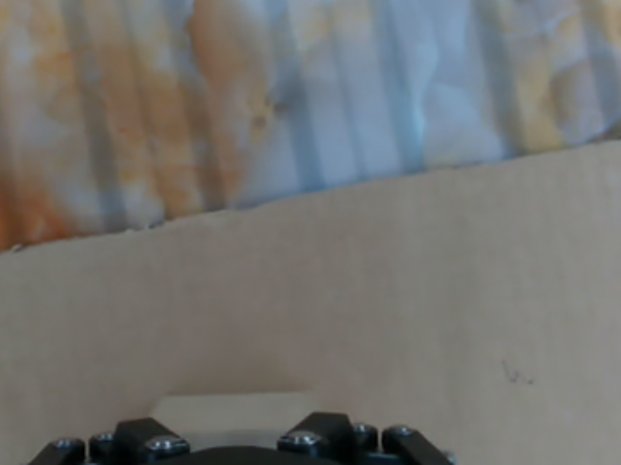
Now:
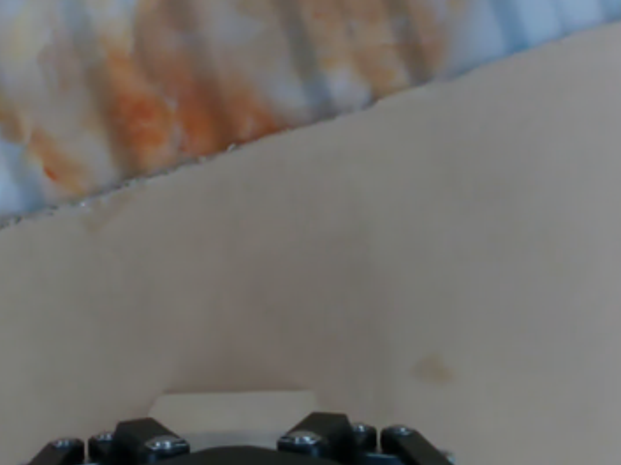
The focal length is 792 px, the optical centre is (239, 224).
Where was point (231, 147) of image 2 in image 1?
[16, 247]
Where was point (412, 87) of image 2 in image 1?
[205, 211]
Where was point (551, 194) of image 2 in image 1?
[323, 336]
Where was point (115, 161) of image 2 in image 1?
out of view
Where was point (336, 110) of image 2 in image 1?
[128, 223]
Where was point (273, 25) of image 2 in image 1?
[77, 133]
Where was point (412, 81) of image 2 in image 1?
[205, 206]
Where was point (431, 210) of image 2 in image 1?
[203, 336]
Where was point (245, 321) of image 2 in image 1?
[3, 422]
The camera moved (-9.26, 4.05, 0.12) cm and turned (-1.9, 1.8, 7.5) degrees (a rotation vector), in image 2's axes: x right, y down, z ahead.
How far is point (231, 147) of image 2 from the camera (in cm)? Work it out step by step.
Same point in image 1: (16, 247)
Lens distortion: small
Corrected for the turn = (16, 247) rotated by (1.9, -1.8, -7.5) degrees = (-8, 252)
Shift in x = -8 - 231 = -239 px
Pixels from centre = -8 - 239 = -247 px
Depth = (focal length · move right - pixels from centre · move ahead) / shift = (792 · (-9.26) - (-247) · 0.12) / (-239) = (-7333.92 - (-29.64)) / (-239) = -7304.28 / (-239) = 30.6 cm
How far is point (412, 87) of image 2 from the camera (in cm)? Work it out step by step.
Same point in image 1: (205, 211)
Lens distortion: small
Corrected for the turn = (205, 211) rotated by (1.9, -1.8, -7.5) degrees = (177, 191)
Shift in x = 177 - 412 = -235 px
Pixels from centre = 177 - 239 = -62 px
Depth = (focal length · move right - pixels from centre · move ahead) / shift = (792 · (-9.26) - (-62) · 0.12) / (-235) = (-7333.92 - (-7.44)) / (-235) = -7326.48 / (-235) = 31.2 cm
